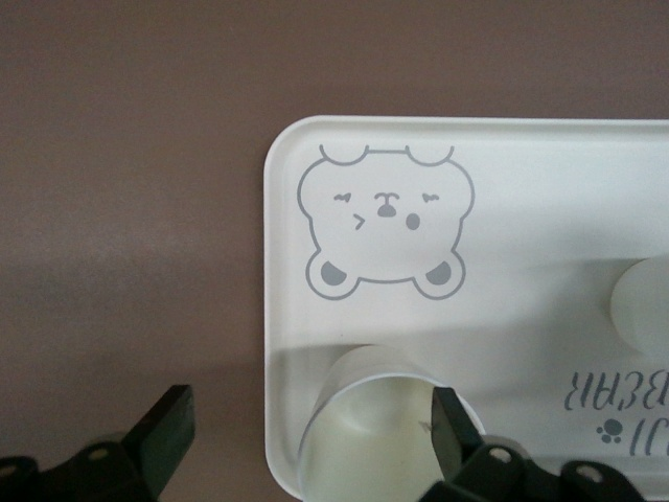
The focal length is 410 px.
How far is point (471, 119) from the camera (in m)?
0.22
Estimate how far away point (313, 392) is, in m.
0.24
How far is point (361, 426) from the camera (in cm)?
24.1
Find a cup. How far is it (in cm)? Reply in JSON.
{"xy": [640, 298], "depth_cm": 21.8}
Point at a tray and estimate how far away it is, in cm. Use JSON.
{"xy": [467, 245], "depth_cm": 23.9}
